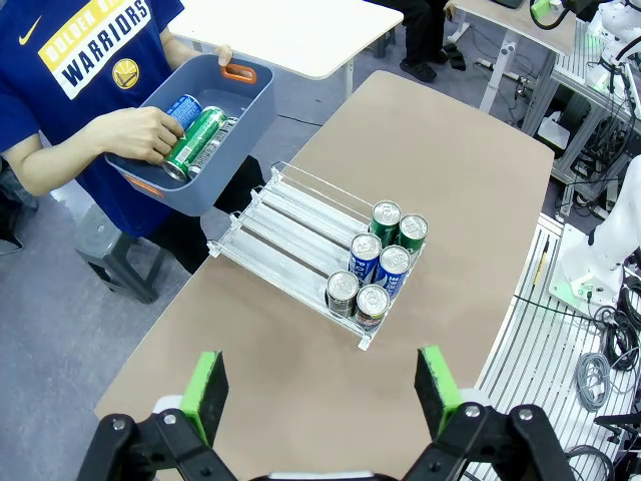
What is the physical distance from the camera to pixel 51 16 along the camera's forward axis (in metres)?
0.39

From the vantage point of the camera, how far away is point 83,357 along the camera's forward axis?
146.8cm

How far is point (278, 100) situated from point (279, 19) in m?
1.09

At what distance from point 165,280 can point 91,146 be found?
1.31 m

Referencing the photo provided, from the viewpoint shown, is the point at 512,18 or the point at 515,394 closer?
the point at 515,394

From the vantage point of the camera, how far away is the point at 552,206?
182.3 cm

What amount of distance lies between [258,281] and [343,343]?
0.684 ft

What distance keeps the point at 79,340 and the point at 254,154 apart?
144.4 centimetres

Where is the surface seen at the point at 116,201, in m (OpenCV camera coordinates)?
(-0.474, -0.096, 0.735)

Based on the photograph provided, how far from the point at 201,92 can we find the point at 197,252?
2.011 feet

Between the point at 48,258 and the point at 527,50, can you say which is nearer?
the point at 48,258

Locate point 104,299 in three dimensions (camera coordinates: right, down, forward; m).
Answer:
(-1.126, 0.287, 1.617)

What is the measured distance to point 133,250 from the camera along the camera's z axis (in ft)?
5.66

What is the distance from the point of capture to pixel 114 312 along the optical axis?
1.58m

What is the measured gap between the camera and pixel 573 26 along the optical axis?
131.5 centimetres

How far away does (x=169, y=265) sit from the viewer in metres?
1.71

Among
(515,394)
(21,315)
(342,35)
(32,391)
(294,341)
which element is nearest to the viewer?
(294,341)

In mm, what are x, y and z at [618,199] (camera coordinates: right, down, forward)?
(673, -99, 617)

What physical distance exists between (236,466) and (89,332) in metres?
1.42

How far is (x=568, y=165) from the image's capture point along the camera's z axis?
1678 millimetres

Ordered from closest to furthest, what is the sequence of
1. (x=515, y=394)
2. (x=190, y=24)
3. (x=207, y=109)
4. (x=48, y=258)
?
(x=207, y=109), (x=515, y=394), (x=190, y=24), (x=48, y=258)

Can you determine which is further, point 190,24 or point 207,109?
point 190,24

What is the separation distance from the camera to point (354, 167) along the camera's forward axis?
33.09 inches
